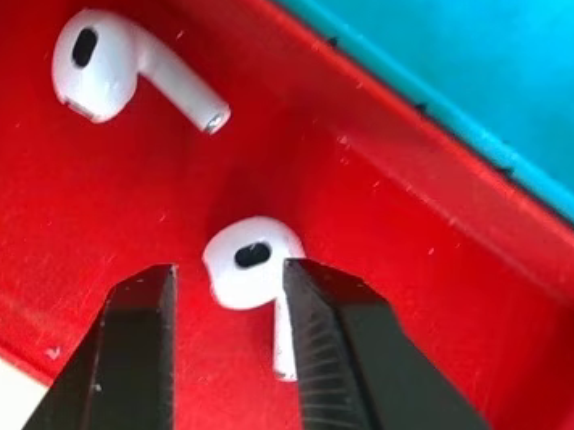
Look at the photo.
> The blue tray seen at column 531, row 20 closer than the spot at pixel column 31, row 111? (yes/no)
no
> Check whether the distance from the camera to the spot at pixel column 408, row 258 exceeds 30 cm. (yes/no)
no
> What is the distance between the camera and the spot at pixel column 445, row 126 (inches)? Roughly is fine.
That's 4 in.
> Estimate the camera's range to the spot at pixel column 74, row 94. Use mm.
Close to 122 mm.
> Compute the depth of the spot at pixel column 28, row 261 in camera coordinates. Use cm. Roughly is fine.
Roughly 13 cm from the viewpoint.
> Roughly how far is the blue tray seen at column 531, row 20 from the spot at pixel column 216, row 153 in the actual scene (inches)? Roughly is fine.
My estimate is 3 in.
